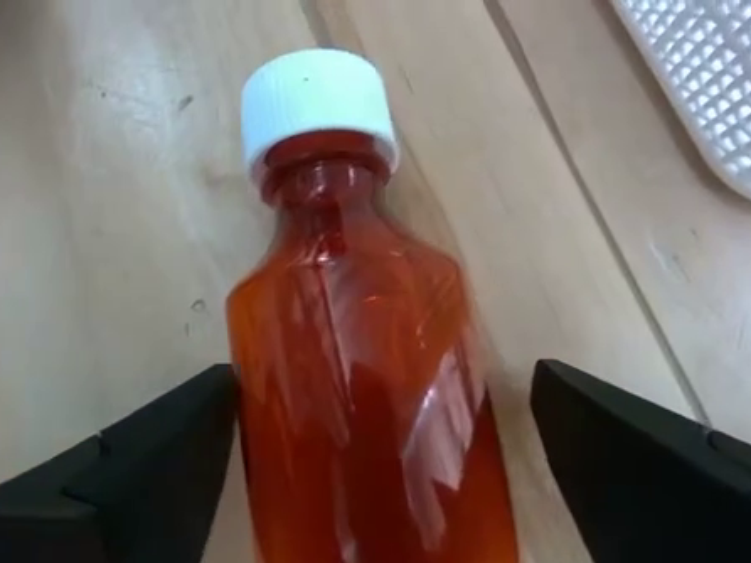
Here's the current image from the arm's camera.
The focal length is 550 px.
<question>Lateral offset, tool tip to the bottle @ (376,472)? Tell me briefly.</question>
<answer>Estimate: 6 mm left.</answer>
